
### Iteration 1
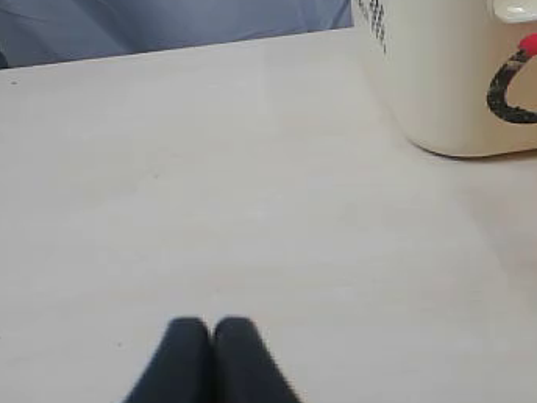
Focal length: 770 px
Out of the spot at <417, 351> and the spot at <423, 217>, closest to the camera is the spot at <417, 351>.
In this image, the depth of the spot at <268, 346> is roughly 0.372 m.
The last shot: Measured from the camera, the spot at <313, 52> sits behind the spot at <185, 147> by 0.112 m.

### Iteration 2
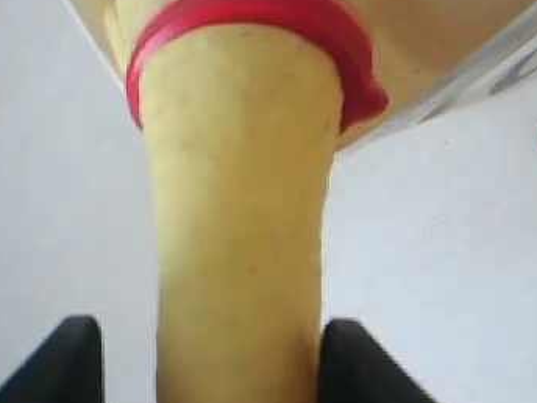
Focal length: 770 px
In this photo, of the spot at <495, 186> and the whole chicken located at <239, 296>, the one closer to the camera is the whole chicken located at <239, 296>.
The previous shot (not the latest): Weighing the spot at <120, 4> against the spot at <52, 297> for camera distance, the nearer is the spot at <52, 297>.
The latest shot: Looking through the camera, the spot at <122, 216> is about 0.422 m away.
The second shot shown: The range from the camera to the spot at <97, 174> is 0.429 m.
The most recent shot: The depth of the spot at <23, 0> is 0.443 m.
